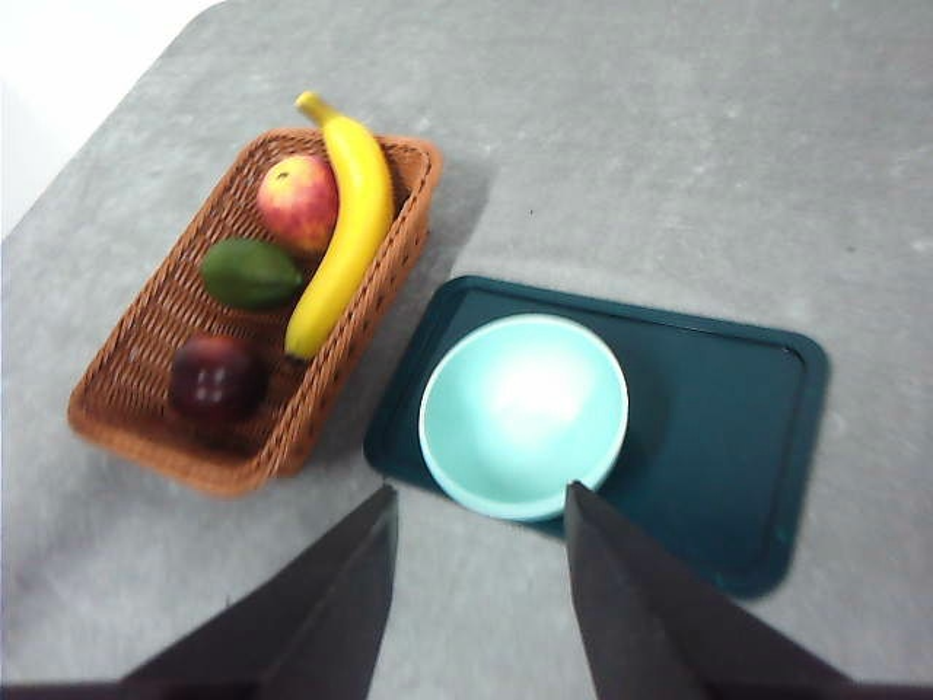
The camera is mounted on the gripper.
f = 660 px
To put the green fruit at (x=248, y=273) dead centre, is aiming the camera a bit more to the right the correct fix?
No
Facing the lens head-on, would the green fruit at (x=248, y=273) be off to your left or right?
Right
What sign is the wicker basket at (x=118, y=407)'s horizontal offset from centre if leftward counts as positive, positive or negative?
Positive
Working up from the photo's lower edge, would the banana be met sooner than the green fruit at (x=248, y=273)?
No
